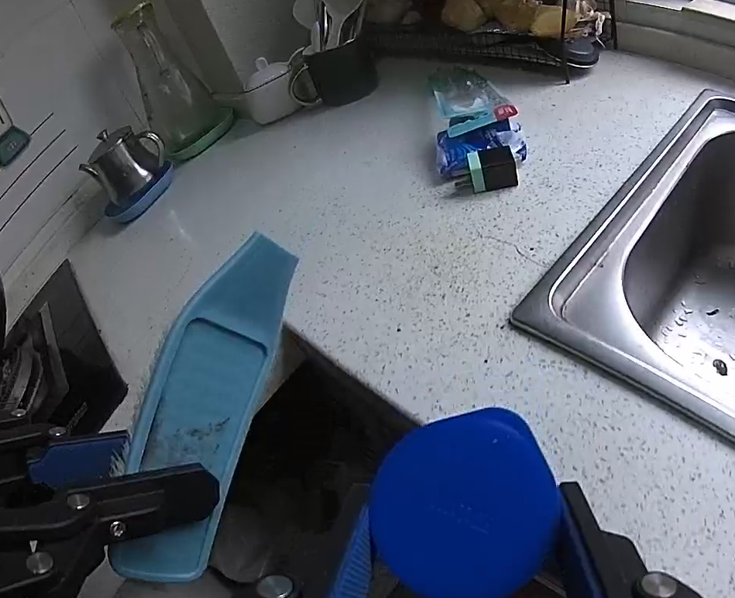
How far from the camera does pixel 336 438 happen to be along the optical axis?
0.764 m

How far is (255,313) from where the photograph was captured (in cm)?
14.1

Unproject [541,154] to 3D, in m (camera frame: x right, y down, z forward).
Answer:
(0.156, -0.140, 0.408)

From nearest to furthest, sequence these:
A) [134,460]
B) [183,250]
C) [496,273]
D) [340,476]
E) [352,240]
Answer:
[134,460], [496,273], [352,240], [183,250], [340,476]

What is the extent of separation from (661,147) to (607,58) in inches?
9.68

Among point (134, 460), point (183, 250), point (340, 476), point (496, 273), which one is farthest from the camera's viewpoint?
point (340, 476)

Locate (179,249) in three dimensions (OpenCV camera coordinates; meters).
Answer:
(-0.224, -0.064, 0.527)

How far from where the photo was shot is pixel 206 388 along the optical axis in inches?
5.39

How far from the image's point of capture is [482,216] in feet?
1.233

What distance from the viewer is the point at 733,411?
0.200 m

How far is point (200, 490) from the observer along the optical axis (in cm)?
12.8

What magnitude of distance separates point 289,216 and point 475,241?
0.674 feet

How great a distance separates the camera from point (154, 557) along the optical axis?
124 millimetres

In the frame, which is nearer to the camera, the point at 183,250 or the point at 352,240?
the point at 352,240

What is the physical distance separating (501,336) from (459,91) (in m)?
0.307

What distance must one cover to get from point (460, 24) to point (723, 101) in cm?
33.4

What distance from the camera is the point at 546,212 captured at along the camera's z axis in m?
0.355

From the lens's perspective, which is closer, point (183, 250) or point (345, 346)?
point (345, 346)

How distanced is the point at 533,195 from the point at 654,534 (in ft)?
0.921

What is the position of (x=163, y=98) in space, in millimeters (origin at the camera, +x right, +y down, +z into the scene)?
(-327, -316, 642)

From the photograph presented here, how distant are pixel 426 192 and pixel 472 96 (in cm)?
12.8

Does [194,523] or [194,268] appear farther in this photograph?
[194,268]

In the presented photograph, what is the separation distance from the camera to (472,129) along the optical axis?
0.415 m
